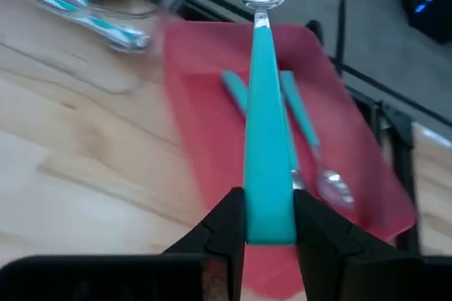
<question>In terms of distance from the camera, is the red plastic tray located at 206,46 closer or farther than the teal handle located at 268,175?</question>
<answer>farther</answer>
<question>Is the width of the teal handle larger than 0.03 m? Reply YES or NO.</question>
<answer>NO</answer>
<question>To drag the teal handle across to the red plastic tray located at 206,46, does it go up or down in the image?</question>
<answer>up</answer>
